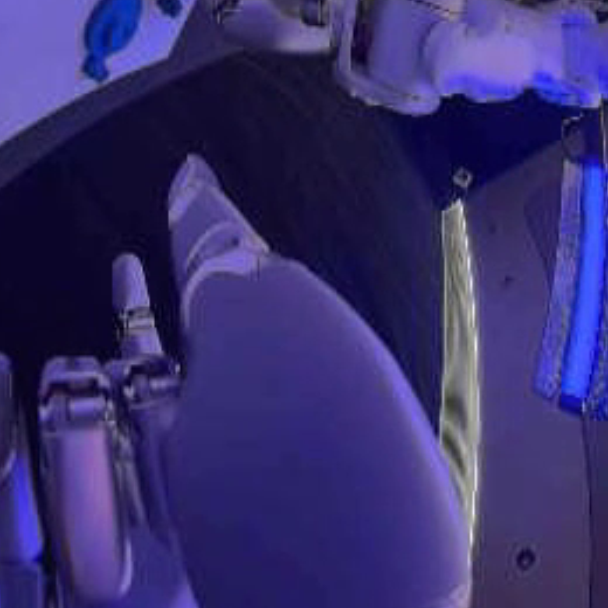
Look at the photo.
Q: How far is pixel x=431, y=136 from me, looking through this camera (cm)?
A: Approximately 245 centimetres.
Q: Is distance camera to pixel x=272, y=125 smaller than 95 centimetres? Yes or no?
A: no
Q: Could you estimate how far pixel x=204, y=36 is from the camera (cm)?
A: About 41 centimetres.
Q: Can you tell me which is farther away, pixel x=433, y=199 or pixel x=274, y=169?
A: Looks like pixel x=433, y=199.
